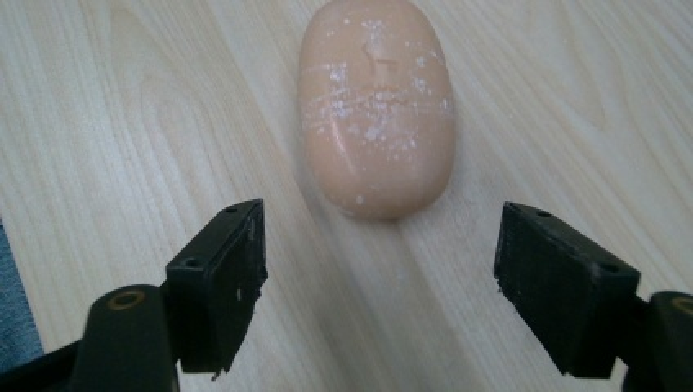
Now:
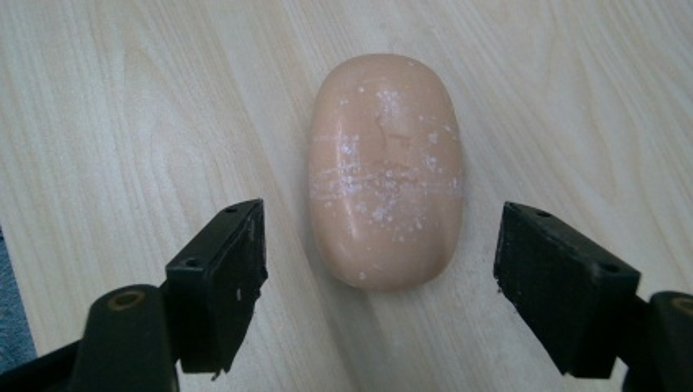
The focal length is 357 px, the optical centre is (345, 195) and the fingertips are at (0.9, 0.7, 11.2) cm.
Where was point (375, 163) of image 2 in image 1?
[365, 87]
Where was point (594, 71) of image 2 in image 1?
[573, 7]
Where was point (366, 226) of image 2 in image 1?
[360, 147]
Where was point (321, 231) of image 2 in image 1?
[315, 159]
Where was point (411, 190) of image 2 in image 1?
[402, 110]
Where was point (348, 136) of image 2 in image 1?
[336, 64]
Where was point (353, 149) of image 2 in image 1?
[342, 75]
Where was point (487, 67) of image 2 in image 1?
[469, 9]
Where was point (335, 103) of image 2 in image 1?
[322, 36]
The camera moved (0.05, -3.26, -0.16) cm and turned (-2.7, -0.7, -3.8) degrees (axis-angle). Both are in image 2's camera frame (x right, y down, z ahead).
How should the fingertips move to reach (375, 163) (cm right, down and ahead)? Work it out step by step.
Match in image 1: (365, 87)
Lens distortion: small
Corrected for the turn = (365, 87) rotated by (2.7, 0.7, 3.8) degrees = (378, 70)
Parallax in y = 70 - 163 = -93 px
Pixels from centre = 70 - 195 = -125 px
Depth = (focal length * move down - pixels from centre * move ahead) / parallax = (357 * (-3.26) - (-125) * (-0.16)) / (-93) = (-1163.82 - 20) / (-93) = -1183.82 / (-93) = 12.7 cm
Right of the camera = (x - centre x) * depth / focal length = (375 - 345) * 12.7 / 357 = 1.1 cm
Down from the camera = (y - centre y) * depth / focal length = (163 - 195) * 12.7 / 357 = -1.1 cm
From the fingertips = (right, down, depth) - fingertips = (1.1, -1.1, 12.7) - (0.9, 0.7, 11.2) = (0.2, -1.8, 1.5) cm
Between the fingers? no
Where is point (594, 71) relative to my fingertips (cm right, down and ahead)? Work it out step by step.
Match in image 1: (573, 7)
Lens distortion: small
Corrected for the turn = (573, 7) rotated by (2.7, 0.7, 3.8) degrees = (598, 0)
Parallax in y = 0 - 71 = -71 px
Pixels from centre = 0 - 195 = -195 px
Depth = (focal length * move down - pixels from centre * move ahead) / parallax = (357 * (-3.26) - (-195) * (-0.16)) / (-71) = (-1163.82 - 31.2) / (-71) = -1195.02 / (-71) = 16.8 cm
Right of the camera = (x - centre x) * depth / focal length = (594 - 345) * 16.8 / 357 = 11.7 cm
Down from the camera = (y - centre y) * depth / focal length = (71 - 195) * 16.8 / 357 = -5.8 cm
From the fingertips = (right, down, depth) - fingertips = (11.7, -5.8, 16.8) - (0.9, 0.7, 11.2) = (10.8, -6.5, 5.6) cm
Between the fingers? no
